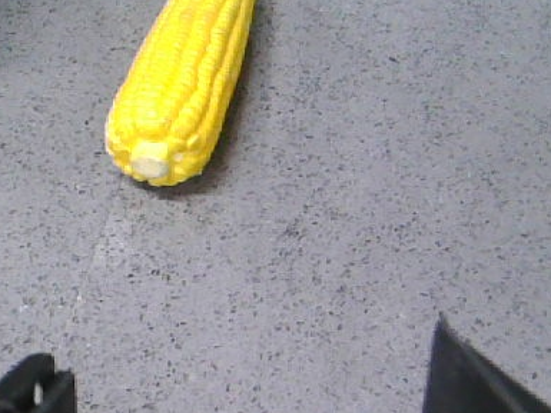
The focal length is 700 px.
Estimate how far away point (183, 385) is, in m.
0.274
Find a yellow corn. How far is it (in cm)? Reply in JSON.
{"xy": [162, 129], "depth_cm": 30.0}
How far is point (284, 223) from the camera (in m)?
0.323
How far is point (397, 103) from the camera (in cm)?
37.4
